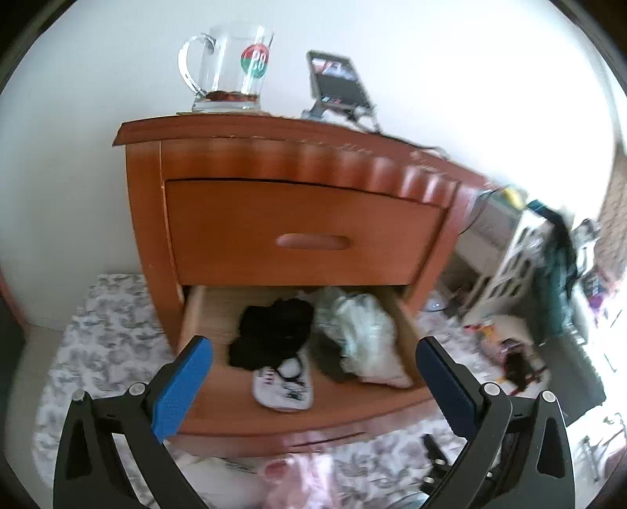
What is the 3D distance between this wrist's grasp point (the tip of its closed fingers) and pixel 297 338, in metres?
0.246

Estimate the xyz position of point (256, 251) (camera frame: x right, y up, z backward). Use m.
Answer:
(-0.070, 0.023, -0.300)

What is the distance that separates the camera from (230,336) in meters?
0.367

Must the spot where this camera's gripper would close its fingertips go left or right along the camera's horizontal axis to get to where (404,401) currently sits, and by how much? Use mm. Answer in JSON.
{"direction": "right", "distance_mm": 102}

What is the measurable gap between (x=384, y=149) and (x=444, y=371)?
222 millimetres

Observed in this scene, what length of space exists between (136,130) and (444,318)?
89.2cm

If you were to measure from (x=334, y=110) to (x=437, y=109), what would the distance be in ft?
1.832

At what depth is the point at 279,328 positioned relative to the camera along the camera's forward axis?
0.366 meters

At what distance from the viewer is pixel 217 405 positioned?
27.0cm

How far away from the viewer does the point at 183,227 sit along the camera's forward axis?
0.836 feet

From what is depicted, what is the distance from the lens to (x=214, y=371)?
31.0 centimetres

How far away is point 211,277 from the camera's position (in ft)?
1.006

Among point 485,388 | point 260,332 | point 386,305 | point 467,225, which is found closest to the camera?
point 485,388

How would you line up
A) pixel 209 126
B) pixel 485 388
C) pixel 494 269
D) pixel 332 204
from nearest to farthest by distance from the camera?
pixel 485 388 < pixel 209 126 < pixel 332 204 < pixel 494 269

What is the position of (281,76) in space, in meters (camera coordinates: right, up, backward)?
(-0.075, 0.473, -0.449)

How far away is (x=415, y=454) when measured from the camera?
0.374 m

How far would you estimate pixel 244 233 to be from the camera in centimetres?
28.1

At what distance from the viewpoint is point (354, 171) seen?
0.258 metres

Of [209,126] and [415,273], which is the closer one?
[209,126]

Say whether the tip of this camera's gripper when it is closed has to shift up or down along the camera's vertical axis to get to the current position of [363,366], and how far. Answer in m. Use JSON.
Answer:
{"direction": "down", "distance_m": 0.105}

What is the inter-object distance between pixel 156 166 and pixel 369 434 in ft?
1.388

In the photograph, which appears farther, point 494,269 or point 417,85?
point 494,269

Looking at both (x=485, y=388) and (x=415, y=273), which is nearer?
(x=485, y=388)

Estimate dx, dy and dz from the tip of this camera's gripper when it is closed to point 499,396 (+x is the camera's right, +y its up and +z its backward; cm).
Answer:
(6.4, -0.9, 7.6)

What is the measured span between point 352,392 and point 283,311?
16.8 centimetres

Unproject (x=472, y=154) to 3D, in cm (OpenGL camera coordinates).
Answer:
(57.6, 41.3, -65.3)

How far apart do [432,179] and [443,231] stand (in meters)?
0.098
